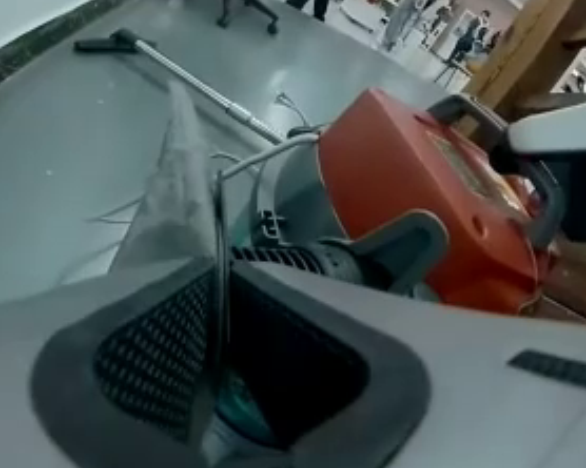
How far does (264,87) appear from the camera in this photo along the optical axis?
42.02 inches

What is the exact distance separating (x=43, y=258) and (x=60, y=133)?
26.9 cm

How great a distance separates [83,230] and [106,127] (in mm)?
258

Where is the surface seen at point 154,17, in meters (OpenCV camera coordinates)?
(-0.523, -0.818, 0.950)

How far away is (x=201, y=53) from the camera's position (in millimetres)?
965

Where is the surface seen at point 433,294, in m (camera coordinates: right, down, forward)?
(0.081, 0.038, 0.196)

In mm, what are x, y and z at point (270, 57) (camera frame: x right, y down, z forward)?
(-74, -764, 1257)

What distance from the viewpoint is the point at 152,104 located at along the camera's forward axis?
685 millimetres

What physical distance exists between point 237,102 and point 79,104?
1.607ft

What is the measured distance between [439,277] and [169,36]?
115.1 centimetres

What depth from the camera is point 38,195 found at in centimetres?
43.5

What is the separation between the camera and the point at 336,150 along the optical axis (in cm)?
23.1

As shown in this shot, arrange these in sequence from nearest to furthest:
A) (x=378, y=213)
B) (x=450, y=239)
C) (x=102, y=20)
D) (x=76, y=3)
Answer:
(x=450, y=239) → (x=378, y=213) → (x=76, y=3) → (x=102, y=20)

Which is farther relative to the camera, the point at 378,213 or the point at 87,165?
the point at 87,165

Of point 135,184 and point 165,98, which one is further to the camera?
point 165,98

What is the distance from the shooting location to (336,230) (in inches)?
8.45

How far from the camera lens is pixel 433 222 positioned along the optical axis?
145 mm

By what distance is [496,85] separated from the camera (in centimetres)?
80.5

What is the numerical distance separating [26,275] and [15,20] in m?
0.525

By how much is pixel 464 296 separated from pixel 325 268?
0.091 meters

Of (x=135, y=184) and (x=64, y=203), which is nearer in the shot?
(x=64, y=203)

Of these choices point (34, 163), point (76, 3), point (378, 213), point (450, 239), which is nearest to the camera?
point (450, 239)

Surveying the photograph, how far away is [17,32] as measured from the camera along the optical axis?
0.413 metres
